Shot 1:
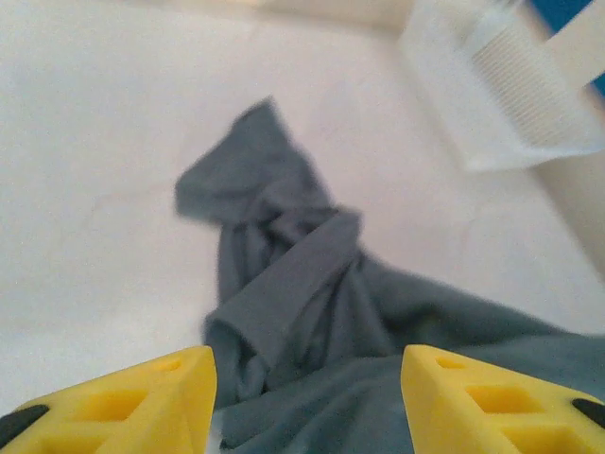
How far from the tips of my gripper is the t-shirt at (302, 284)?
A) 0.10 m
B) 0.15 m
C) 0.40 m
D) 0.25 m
D)
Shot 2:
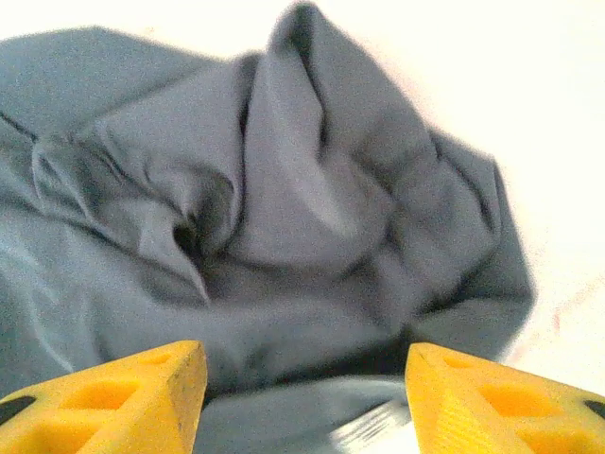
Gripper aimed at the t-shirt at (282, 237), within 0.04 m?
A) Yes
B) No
A)
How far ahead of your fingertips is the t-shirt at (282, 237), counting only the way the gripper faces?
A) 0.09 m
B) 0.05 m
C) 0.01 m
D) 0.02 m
A)
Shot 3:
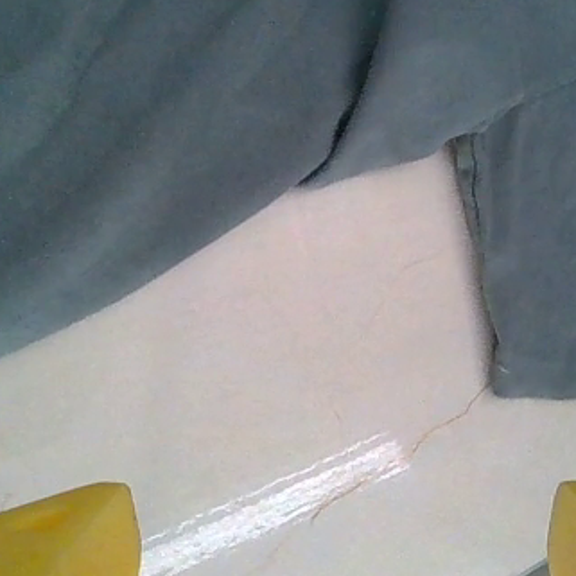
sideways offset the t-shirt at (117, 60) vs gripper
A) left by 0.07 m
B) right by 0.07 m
A)
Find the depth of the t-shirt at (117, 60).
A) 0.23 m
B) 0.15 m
A)
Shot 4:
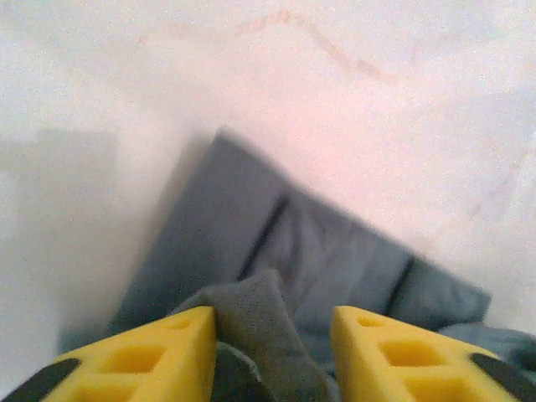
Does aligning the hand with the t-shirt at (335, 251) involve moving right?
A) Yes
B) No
A)
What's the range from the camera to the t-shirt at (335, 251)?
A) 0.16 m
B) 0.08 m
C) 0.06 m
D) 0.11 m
A)
